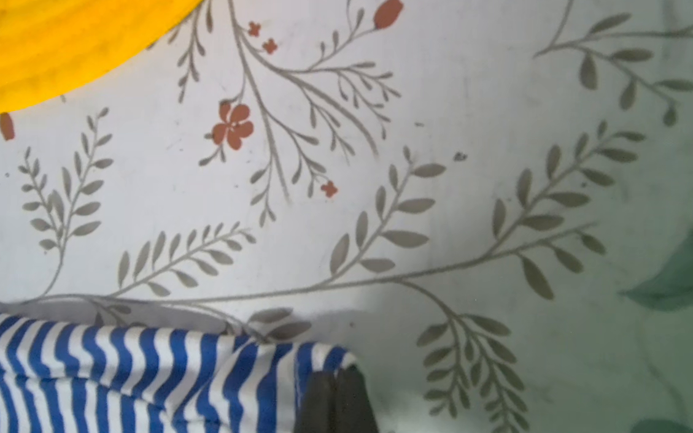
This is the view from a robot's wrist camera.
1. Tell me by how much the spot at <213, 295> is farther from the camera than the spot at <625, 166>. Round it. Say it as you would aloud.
one inch
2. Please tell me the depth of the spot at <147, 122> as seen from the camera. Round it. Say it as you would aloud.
five inches
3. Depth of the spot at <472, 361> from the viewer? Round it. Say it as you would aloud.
four inches
